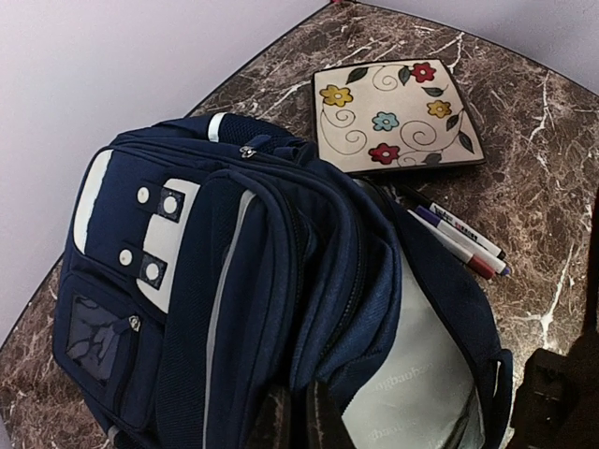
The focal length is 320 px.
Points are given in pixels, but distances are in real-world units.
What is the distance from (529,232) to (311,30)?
0.528 metres

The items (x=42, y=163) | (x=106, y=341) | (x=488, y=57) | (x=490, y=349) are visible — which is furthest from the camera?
(x=488, y=57)

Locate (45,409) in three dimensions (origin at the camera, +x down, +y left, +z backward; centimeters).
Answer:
(28.4, 38.1, -33.7)

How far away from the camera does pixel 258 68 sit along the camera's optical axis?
1.749 ft

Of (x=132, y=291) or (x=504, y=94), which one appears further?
(x=504, y=94)

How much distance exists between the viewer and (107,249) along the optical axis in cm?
26.8

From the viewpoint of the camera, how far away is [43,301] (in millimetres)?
425

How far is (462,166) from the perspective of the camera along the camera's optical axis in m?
0.350

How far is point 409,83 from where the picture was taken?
41.8 centimetres

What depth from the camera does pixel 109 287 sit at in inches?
10.19

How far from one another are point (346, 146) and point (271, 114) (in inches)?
5.57

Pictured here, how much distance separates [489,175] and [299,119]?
271mm

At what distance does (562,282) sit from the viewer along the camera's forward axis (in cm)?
25.8

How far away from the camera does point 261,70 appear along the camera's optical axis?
20.75 inches

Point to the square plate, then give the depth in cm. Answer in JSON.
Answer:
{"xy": [374, 150], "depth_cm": 37.9}

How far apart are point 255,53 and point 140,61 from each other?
0.237m

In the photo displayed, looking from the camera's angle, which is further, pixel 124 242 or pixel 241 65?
pixel 241 65

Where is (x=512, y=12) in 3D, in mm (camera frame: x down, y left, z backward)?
(-400, -415, -409)
